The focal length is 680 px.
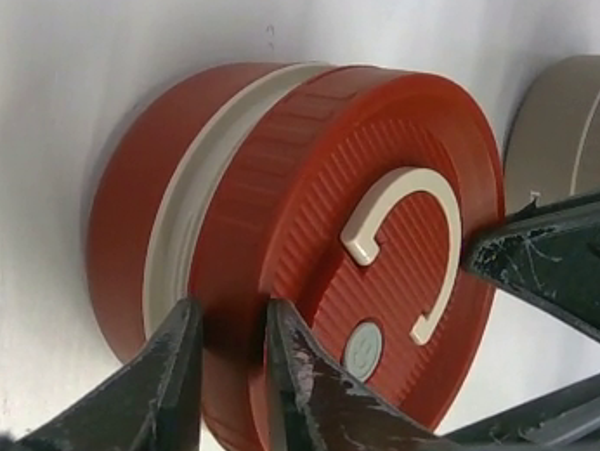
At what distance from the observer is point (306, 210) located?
0.510ft

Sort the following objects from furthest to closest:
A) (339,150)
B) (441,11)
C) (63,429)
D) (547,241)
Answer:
1. (441,11)
2. (547,241)
3. (339,150)
4. (63,429)

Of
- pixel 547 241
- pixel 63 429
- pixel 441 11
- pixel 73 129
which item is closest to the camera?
pixel 63 429

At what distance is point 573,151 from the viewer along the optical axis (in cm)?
33.9

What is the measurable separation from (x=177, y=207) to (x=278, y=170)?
3.0 cm

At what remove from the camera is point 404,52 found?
28.8 centimetres

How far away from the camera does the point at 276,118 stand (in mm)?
164

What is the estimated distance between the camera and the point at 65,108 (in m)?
0.182

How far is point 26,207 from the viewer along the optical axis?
18.0 cm

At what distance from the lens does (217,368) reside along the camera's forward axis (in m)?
0.156

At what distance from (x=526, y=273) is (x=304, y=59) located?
0.106 m

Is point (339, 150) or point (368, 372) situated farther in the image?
point (368, 372)

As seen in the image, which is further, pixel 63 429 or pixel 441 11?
pixel 441 11

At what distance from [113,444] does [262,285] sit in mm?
76

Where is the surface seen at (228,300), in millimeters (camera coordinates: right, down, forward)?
(-16, 17, 151)

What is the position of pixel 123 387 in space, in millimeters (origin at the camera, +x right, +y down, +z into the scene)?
(-24, 22, 91)

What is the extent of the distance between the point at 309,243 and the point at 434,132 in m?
0.059

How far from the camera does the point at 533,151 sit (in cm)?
35.5

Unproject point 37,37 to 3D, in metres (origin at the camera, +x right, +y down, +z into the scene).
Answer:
(-0.069, -0.050, 0.172)

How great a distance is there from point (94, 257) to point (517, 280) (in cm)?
12.7

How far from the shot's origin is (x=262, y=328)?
149 millimetres

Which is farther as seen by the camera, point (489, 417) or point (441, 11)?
point (489, 417)

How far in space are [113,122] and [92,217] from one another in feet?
0.094
